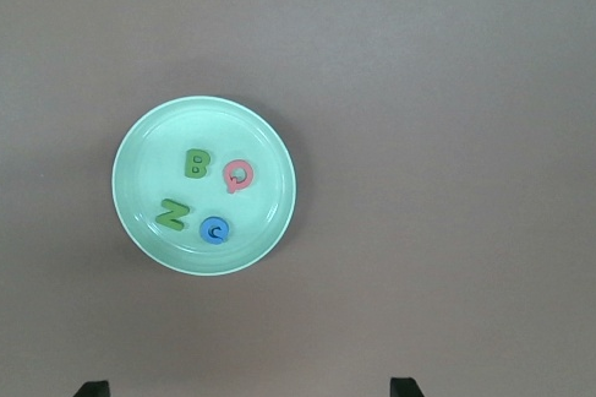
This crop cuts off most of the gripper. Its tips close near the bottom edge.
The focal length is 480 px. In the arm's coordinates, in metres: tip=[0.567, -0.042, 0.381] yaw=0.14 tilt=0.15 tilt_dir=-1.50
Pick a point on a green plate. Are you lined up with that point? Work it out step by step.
Green plate: pixel (203, 175)
Where the gripper would land: (272, 181)
Gap right in the image ≈ -0.076 m
Gap up in the image ≈ 0.007 m
Image right, in the arm's axes = (cos(yaw), sin(yaw)) = (cos(0.14), sin(0.14)) = (0.990, 0.140)
Image up, in the arm's axes = (-sin(yaw), cos(yaw)) = (-0.140, 0.990)
Move = gap right × image right + gap up × image up = -0.076 × (0.990, 0.140) + 0.007 × (-0.140, 0.990) = (-0.076, -0.004) m
New position = tip + move = (0.567, -0.042) + (-0.076, -0.004) = (0.491, -0.046) m
Distance to move = √((-0.076)² + (-0.004)²) = 0.076 m
Lined up (within 0.02 m)? 0.076 ≥ 0.02, so no
